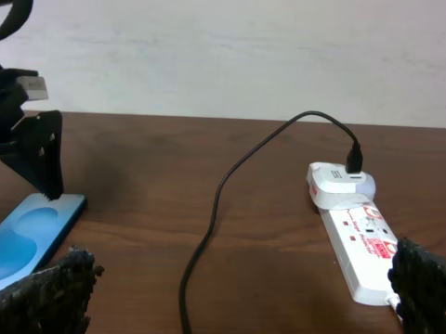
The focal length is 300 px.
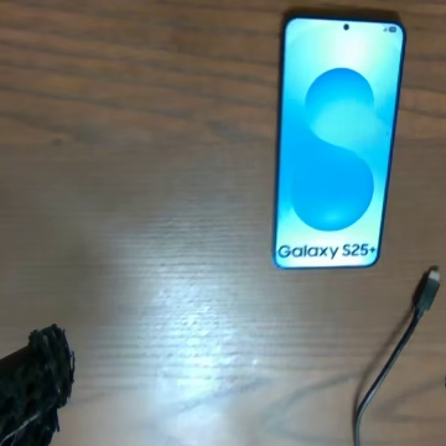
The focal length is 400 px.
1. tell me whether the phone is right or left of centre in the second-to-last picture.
Left.
